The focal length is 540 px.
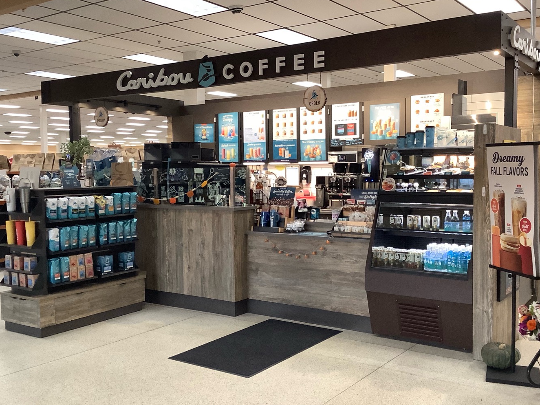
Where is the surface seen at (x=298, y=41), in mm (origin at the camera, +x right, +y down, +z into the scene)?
(503, -2801, 9399)

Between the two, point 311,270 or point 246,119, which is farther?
point 246,119

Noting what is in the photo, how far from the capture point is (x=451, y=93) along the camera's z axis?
8276 mm

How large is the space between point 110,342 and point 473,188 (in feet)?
11.6

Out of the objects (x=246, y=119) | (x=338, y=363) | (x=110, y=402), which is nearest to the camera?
(x=110, y=402)

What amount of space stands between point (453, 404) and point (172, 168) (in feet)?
14.0

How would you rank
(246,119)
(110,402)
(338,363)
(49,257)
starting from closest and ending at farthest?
(110,402) → (338,363) → (49,257) → (246,119)

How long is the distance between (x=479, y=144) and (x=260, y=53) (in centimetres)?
241

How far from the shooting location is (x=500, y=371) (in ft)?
13.5

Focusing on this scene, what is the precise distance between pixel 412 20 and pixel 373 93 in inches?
50.8

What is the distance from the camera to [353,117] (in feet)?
29.7

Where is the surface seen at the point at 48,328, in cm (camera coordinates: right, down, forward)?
(-215, 123, 528)

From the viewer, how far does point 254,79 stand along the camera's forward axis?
5620mm

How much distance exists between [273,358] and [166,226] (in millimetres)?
2472

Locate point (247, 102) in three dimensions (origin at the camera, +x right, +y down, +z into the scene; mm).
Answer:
(-412, -1849, 9963)

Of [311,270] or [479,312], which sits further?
[311,270]

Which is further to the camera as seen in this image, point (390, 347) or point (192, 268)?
point (192, 268)

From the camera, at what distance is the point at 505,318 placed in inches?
186

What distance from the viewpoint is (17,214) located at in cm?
553

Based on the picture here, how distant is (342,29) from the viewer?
8708 millimetres

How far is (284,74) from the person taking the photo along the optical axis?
5497mm

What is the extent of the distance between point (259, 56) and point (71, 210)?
249 cm

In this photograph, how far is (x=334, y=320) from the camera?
5.43 m
